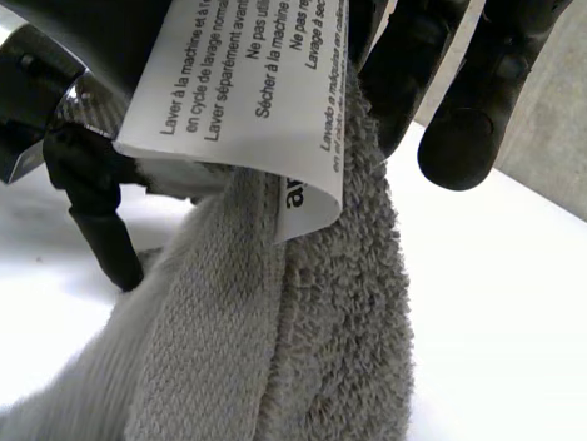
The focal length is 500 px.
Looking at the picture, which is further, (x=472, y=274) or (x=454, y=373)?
(x=472, y=274)

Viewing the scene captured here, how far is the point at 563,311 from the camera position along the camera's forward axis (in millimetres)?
486

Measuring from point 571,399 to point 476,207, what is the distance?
1.002ft

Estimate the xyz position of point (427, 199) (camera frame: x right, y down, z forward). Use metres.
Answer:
(0.170, -0.027, 0.623)

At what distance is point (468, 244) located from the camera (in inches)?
21.65

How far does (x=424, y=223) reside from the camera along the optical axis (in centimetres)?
56.8

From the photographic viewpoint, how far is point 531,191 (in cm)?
74.4

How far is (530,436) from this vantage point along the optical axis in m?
0.342

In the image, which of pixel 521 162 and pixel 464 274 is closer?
pixel 464 274

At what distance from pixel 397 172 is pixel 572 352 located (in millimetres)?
320

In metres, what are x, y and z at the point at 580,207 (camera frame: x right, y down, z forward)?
(0.412, -0.019, 0.699)

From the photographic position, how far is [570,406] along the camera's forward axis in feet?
1.226

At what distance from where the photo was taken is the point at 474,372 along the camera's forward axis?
0.381 metres

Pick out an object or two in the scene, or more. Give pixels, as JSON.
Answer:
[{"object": "care label", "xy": [262, 44]}]

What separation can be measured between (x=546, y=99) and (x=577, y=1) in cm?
13.7

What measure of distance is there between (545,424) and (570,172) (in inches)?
18.26

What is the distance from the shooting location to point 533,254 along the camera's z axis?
57.1 centimetres

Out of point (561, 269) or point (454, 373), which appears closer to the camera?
point (454, 373)
